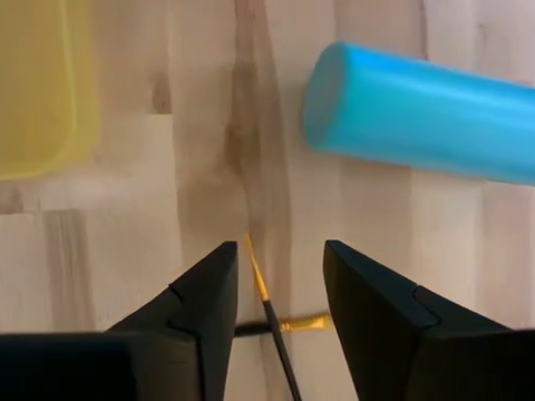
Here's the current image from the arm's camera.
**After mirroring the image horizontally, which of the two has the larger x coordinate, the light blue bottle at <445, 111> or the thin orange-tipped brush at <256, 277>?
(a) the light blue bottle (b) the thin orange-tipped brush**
b

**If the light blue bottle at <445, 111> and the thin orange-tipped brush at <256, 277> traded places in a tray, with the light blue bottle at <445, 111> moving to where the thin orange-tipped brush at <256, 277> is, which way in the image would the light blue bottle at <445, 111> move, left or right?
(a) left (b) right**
a

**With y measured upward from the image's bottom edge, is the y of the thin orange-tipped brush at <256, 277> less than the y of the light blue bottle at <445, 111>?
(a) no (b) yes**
b

